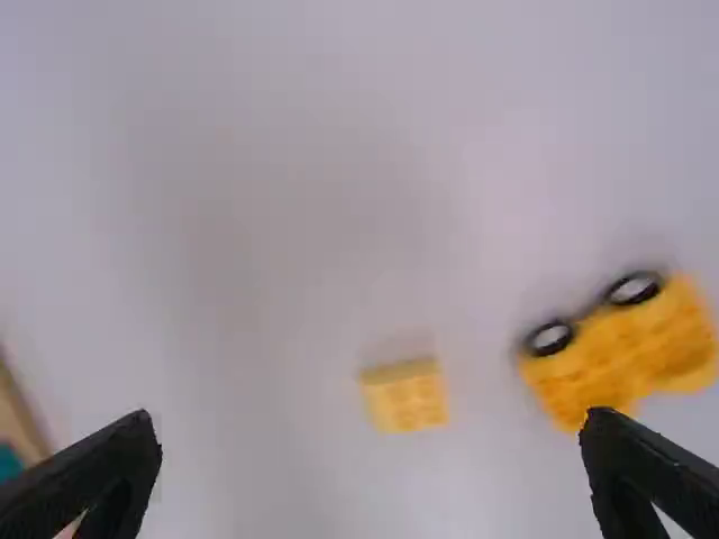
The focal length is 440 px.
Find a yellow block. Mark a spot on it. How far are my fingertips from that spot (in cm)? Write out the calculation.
Where the fingertips would meet: at (371, 432), depth ≈ 9.5 cm
Yellow block: at (402, 392), depth ≈ 24.5 cm
Forward = object depth − fingertip depth = 24.5 − 9.5 = 15.0 cm
Right of the fingertips ≈ 1.8 cm
Down from the fingertips ≈ 3.2 cm
Straight-line distance = √(forward² + right² + down²) = √(15.0² + 1.8² + 3.2²) = 15.4 cm
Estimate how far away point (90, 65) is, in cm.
22.9
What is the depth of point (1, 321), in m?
0.272
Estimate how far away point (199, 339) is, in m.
0.264
